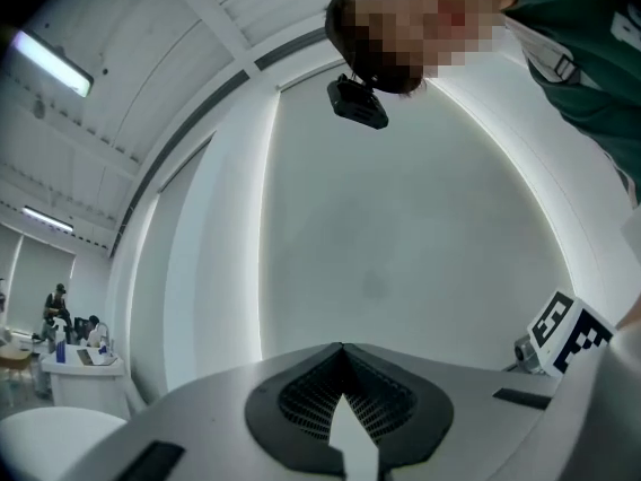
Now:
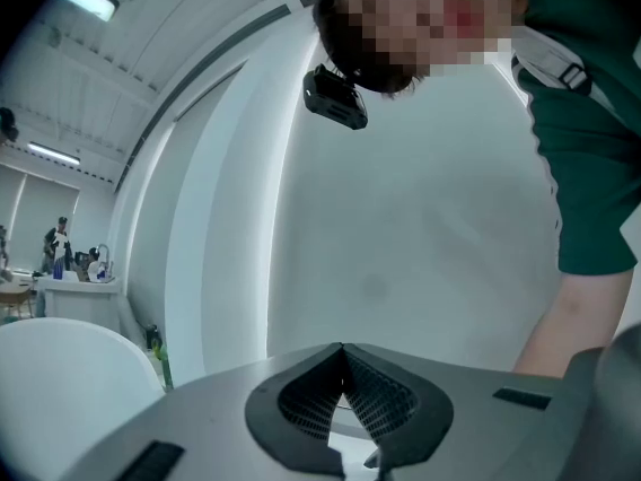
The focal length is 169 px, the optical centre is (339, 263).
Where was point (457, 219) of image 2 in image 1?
[435, 302]
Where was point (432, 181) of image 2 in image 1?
[403, 263]
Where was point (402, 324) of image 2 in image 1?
hidden
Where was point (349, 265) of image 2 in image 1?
hidden
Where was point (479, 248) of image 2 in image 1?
[462, 328]
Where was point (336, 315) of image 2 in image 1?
hidden
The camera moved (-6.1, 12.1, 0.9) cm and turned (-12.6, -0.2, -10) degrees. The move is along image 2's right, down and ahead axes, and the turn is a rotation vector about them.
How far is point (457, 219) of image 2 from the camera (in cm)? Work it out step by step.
Same point in image 1: (435, 302)
Lens distortion: too large to triangulate
Depth by eye ≈ 28.3 cm
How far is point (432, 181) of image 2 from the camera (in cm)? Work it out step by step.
Same point in image 1: (403, 263)
Lens distortion: too large to triangulate
Depth by eye ≈ 30.4 cm
